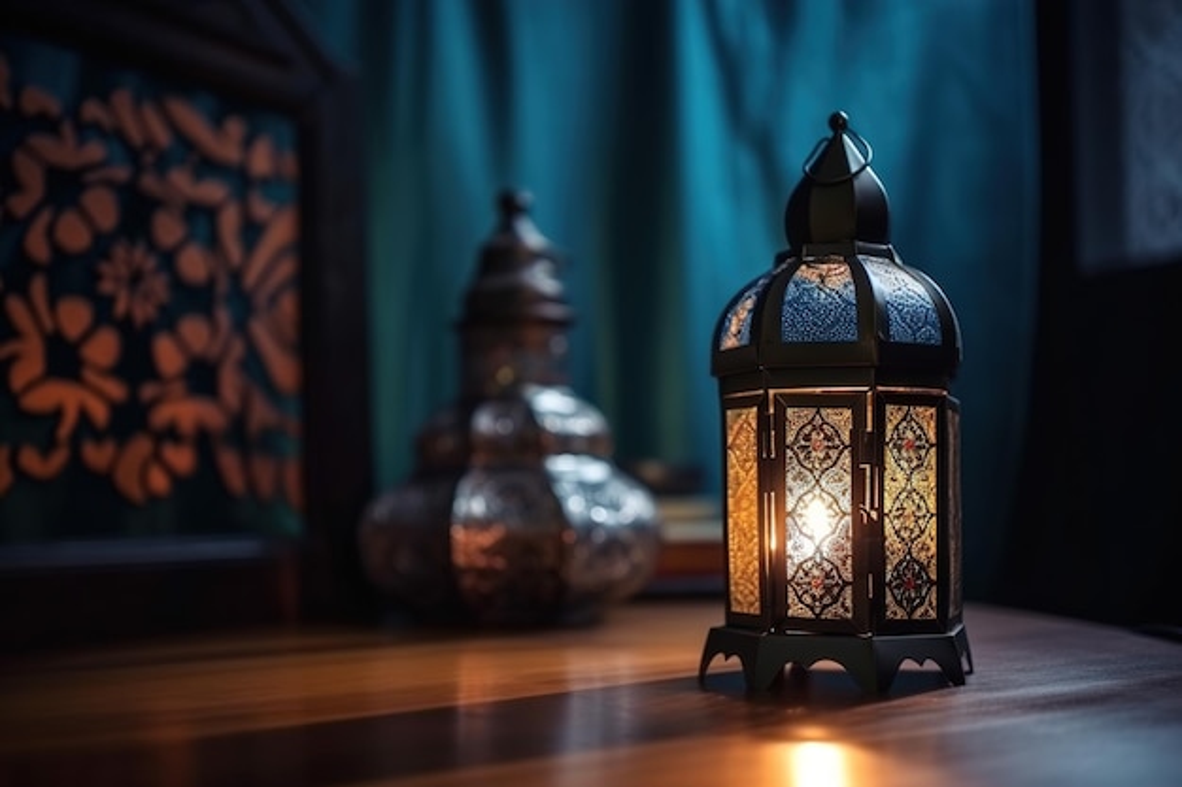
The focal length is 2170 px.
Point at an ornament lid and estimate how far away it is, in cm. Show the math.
Location: (516, 272)
Endpoints: (514, 323), (518, 191)
Size in pixels = √((518 - 514)² + (323 - 191)²) = 132 px
Physical size ≈ 8.1 cm
Depth = focal length · physical size / size in pixels = 2170 · 8.1 / 132 = 133.2 cm
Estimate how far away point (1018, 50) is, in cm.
144.4
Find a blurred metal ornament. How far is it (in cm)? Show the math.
Location: (514, 468)
Endpoints: (506, 623), (522, 193)
Size in pixels = √((522 - 506)² + (623 - 193)²) = 430 px
Physical size ≈ 25.5 cm
Depth = focal length · physical size / size in pixels = 2170 · 25.5 / 430 = 128.7 cm
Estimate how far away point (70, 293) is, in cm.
123.7
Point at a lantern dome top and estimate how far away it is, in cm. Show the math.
Location: (839, 287)
Endpoints: (831, 116), (844, 382)
Size in pixels = √((844 - 831)² + (382 - 116)²) = 266 px
Physical size ≈ 12.0 cm
Depth = focal length · physical size / size in pixels = 2170 · 12.0 / 266 = 97.9 cm
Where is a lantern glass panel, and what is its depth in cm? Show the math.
Location: (818, 512)
Endpoints: (816, 406), (820, 618)
Size in pixels = √((820 - 816)² + (618 - 406)²) = 212 px
Physical size ≈ 9.4 cm
Depth = focal length · physical size / size in pixels = 2170 · 9.4 / 212 = 96.2 cm
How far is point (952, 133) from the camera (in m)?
1.465
